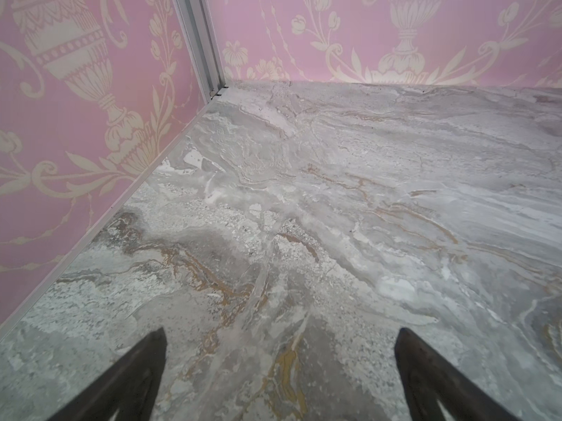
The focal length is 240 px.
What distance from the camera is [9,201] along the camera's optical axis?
209 millimetres

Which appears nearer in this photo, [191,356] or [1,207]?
[191,356]

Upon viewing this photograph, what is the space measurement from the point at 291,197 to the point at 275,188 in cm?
2.0

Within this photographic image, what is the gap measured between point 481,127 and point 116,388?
355mm

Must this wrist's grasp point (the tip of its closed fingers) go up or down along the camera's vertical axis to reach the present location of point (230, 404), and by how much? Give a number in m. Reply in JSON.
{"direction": "down", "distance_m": 0.047}

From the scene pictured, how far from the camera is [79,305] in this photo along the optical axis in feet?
0.562

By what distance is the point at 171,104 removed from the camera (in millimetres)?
376

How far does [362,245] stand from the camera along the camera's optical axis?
0.181 meters

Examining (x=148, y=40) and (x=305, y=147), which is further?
(x=148, y=40)

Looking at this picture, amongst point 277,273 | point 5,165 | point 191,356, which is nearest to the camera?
point 191,356

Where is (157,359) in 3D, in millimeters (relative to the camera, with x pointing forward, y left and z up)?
(88, 45, -51)

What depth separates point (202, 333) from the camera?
15.2 centimetres

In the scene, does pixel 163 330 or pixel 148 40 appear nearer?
pixel 163 330

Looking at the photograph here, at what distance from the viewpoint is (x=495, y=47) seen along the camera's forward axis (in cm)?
31.7

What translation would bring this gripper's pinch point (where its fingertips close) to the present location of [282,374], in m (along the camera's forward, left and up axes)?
(0.039, -0.002, -0.037)

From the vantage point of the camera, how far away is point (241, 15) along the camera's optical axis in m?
0.377

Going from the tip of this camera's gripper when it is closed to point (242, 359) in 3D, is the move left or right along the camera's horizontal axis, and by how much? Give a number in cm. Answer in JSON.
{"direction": "left", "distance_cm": 2.2}

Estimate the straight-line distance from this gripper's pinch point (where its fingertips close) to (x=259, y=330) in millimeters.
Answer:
59

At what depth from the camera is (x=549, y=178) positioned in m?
0.206

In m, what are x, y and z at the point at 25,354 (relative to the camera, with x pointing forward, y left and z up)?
(0.154, 0.165, -0.087)

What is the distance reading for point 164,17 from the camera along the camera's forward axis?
339mm

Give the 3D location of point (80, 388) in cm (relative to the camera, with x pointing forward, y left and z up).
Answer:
(13.9, 11.6, -9.6)

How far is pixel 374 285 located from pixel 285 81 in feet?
1.096

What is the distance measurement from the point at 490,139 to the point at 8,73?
45.2 centimetres

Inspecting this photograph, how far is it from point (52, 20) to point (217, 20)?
24.2cm

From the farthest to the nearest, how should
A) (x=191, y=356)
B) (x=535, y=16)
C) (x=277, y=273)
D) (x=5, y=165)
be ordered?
(x=535, y=16) → (x=5, y=165) → (x=277, y=273) → (x=191, y=356)

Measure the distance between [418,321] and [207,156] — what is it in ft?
0.800
